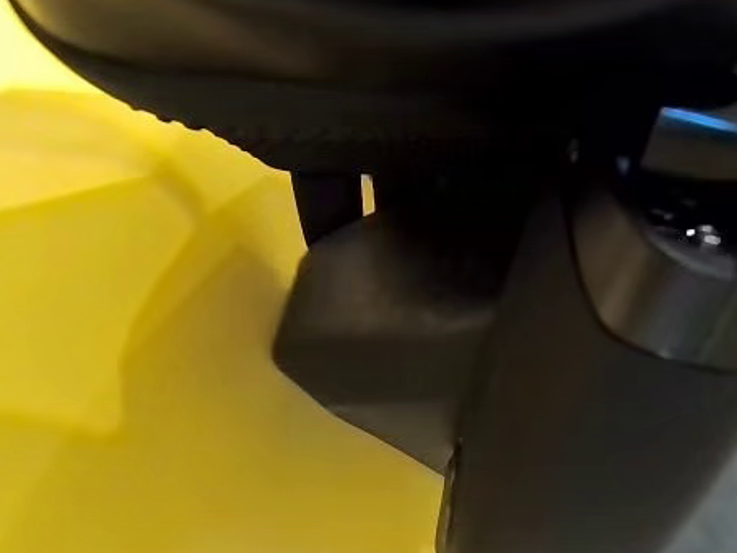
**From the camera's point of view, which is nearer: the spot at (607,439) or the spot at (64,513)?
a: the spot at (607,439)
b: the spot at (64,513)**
a

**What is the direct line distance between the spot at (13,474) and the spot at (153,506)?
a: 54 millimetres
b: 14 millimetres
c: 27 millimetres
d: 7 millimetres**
c

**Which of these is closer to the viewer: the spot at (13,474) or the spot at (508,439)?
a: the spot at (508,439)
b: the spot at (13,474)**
a

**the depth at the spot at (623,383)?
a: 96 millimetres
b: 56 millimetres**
b

